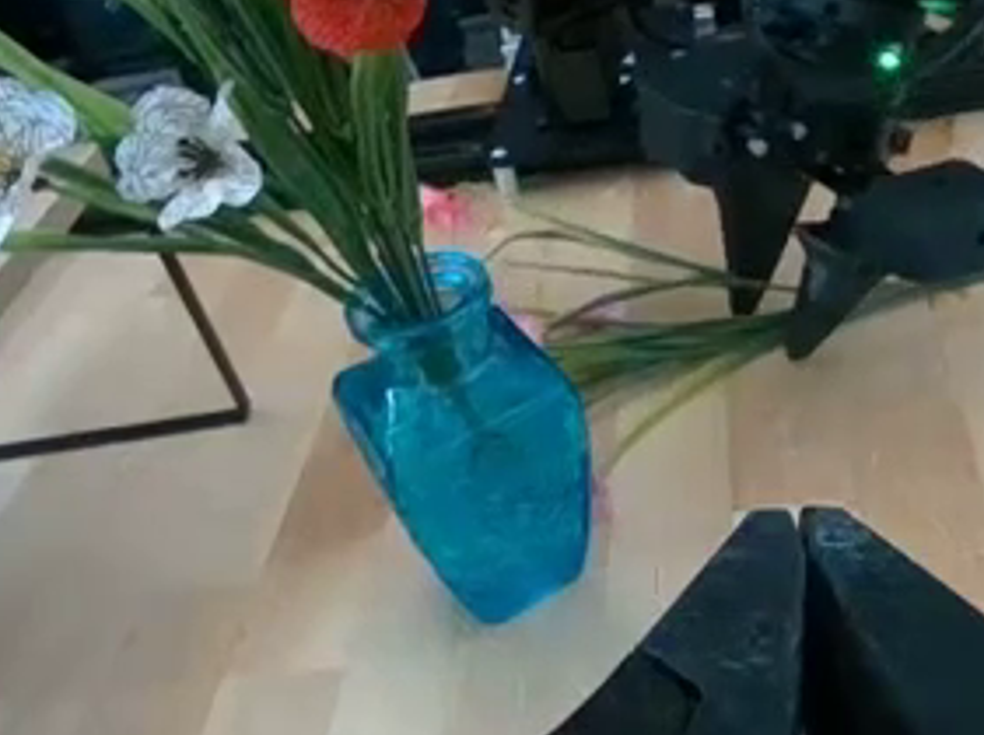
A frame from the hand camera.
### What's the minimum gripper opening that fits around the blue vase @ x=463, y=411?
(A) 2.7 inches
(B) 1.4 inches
(A)

